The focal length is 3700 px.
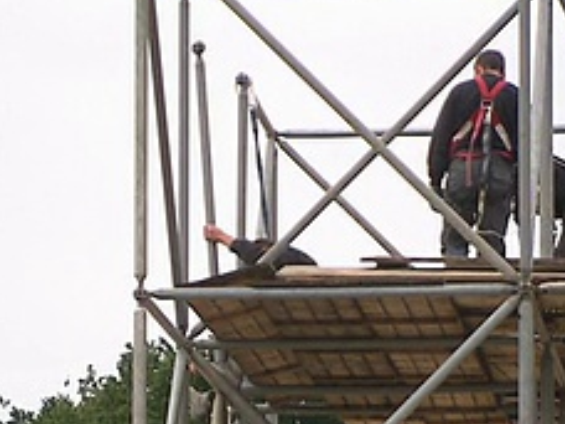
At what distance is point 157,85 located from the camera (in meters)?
22.0

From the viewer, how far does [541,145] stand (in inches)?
829

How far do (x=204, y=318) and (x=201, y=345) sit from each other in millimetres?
589

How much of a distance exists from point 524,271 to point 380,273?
2.91 feet

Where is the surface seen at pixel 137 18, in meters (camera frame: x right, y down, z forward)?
(-0.84, -1.12, 21.50)

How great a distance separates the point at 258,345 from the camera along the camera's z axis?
21.8m

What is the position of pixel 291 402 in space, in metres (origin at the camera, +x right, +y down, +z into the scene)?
(0.06, 1.26, 24.50)

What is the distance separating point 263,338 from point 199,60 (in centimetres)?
304

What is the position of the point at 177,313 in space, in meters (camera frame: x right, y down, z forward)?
(-0.64, 0.62, 22.67)

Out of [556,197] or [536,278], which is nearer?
[536,278]

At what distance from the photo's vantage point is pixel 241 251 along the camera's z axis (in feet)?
72.0

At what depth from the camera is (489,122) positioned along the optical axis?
75.7 ft

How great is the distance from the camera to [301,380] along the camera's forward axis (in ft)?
79.3

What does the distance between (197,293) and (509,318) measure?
1821mm

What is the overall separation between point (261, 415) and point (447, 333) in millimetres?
1974

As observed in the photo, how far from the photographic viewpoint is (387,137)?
21284 mm

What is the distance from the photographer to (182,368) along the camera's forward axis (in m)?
22.0

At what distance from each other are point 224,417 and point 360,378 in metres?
1.06

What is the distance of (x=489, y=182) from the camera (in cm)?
2298

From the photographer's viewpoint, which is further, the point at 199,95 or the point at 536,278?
the point at 199,95

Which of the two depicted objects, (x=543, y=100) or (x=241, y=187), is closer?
(x=543, y=100)
